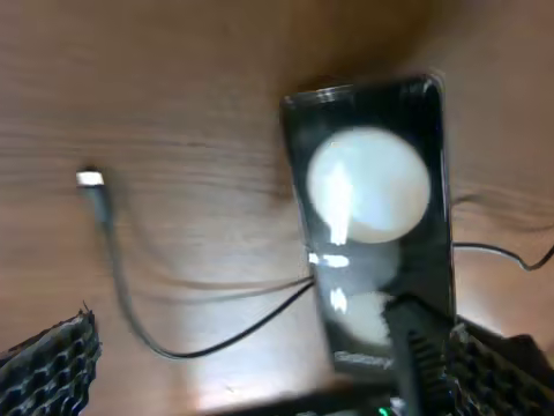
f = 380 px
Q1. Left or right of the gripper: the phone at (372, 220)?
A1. right

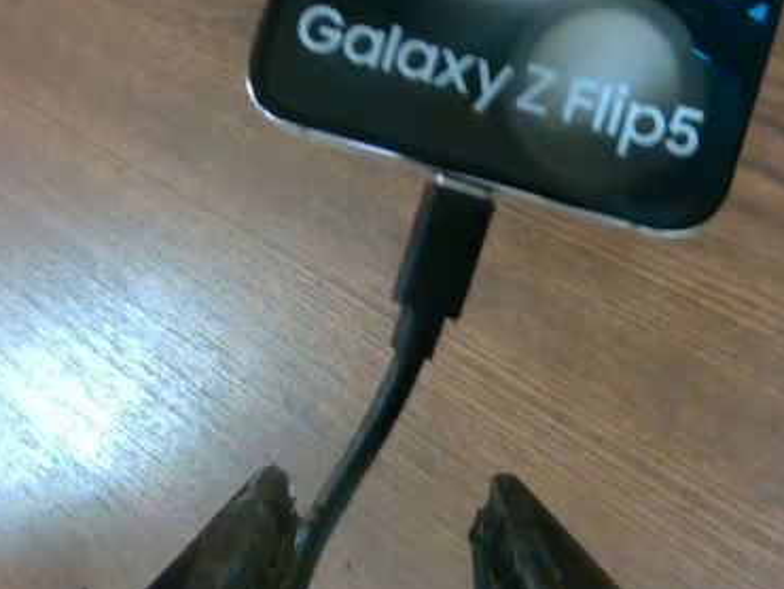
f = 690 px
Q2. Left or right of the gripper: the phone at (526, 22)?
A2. right

